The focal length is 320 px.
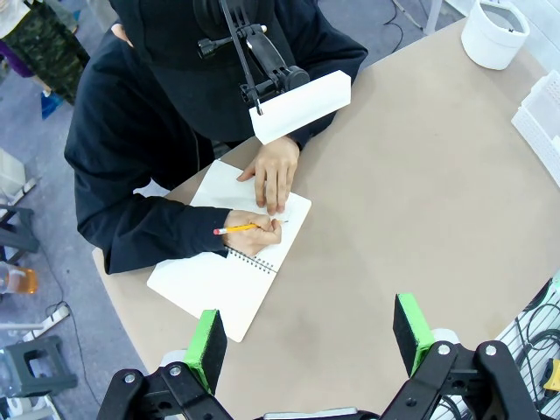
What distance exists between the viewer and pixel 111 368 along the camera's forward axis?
138.8cm

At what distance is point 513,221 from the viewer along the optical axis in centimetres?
50.8

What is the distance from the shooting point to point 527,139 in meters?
0.529

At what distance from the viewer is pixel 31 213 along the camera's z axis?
5.399ft

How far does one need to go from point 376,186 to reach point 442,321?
0.274 m

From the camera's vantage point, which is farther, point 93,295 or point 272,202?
point 93,295

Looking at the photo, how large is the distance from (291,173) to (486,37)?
1.750ft

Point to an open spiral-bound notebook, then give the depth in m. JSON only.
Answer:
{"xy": [214, 279], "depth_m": 0.555}

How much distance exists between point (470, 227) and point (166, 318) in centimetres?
59.6

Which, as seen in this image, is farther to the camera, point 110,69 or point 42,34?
point 42,34

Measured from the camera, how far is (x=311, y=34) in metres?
0.528

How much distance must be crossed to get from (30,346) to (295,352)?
64.54 inches

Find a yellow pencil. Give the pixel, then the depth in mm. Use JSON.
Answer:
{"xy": [241, 229], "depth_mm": 502}

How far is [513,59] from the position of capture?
58.3cm

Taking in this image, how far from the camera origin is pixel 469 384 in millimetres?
89

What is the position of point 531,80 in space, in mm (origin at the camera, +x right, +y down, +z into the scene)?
(637, -339, 565)

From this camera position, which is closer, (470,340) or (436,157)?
(470,340)

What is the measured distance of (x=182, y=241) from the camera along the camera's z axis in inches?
20.93

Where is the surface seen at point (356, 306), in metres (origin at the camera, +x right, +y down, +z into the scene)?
(0.132, 0.158, 0.517)
